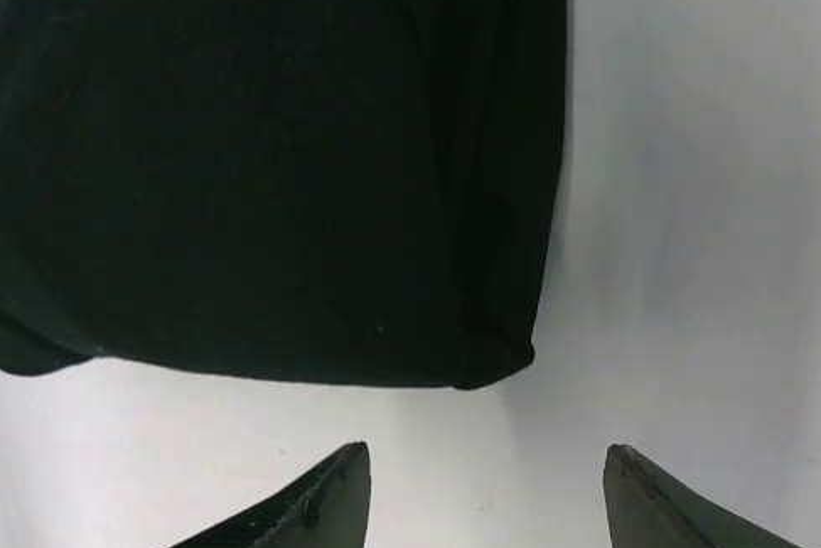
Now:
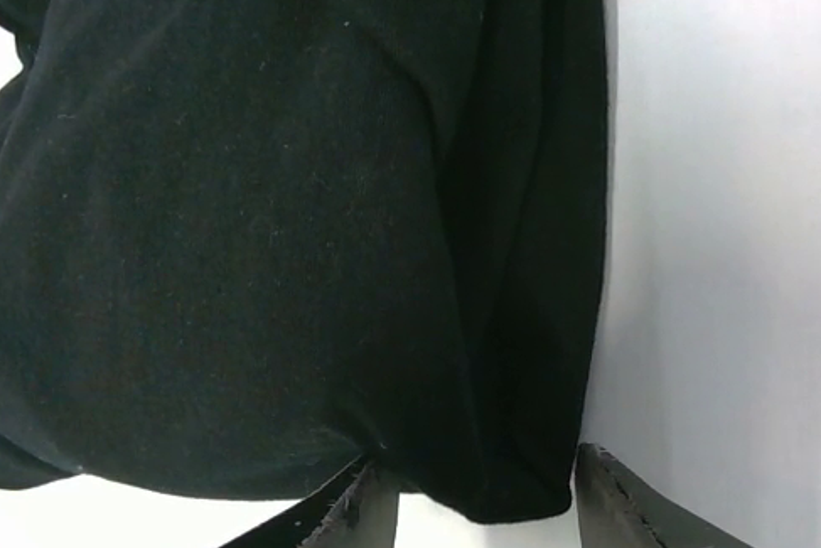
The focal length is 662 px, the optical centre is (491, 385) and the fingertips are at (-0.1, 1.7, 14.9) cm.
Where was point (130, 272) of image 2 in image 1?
[142, 170]
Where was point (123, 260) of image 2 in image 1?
[133, 160]
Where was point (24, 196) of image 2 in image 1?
[23, 96]
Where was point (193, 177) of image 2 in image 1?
[196, 83]
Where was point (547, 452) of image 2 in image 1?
[510, 308]
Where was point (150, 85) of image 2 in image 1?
out of view
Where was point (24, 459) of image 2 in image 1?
[40, 345]
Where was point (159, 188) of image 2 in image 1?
[163, 92]
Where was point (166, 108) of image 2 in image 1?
[161, 16]
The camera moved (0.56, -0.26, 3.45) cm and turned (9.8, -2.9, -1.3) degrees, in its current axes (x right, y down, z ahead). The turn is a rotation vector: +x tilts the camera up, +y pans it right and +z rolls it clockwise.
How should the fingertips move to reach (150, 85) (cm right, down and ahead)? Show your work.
Match in image 1: out of view, so can't triangulate
Depth by eye ≈ 13.3 cm
Right of the camera = (x − centre x) × depth ÷ focal length = (150 − 491) × 13.3 ÷ 662 = -6.9 cm
Down from the camera = (y − centre y) × depth ÷ focal length = (85 − 385) × 13.3 ÷ 662 = -6.0 cm
Offset = (right, down, depth) − fingertips = (-6.9, -6.0, 13.3) − (-0.1, 1.7, 14.9) = (-6.8, -7.7, -1.6) cm
Would the fingertips close on that exact spot? no
